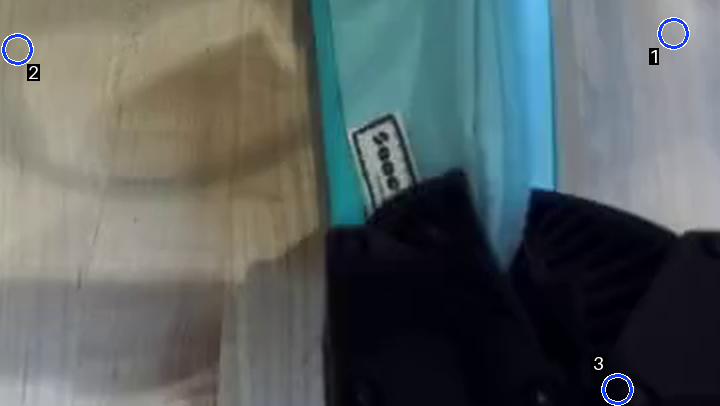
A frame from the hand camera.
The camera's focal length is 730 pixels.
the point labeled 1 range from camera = 12 in
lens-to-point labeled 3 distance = 5 in
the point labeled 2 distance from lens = 10 in
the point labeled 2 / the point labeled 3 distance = 9 in
